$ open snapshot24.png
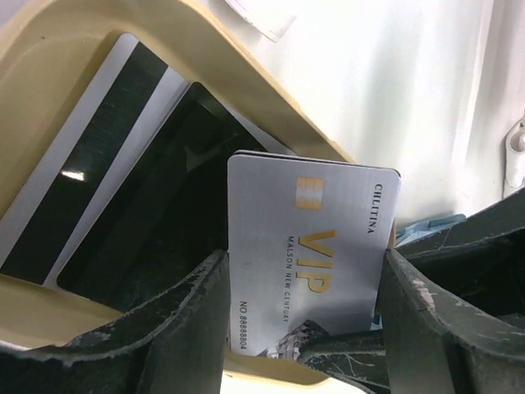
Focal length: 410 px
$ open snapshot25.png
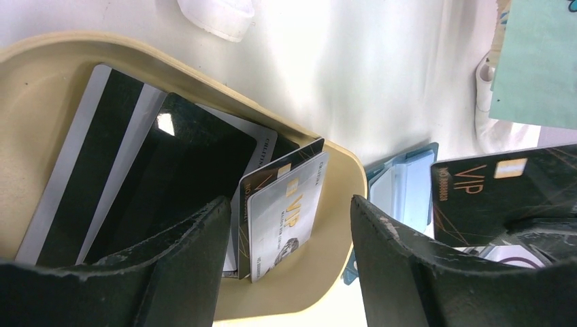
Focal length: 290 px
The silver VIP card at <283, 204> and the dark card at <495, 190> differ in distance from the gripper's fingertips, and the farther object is the dark card.
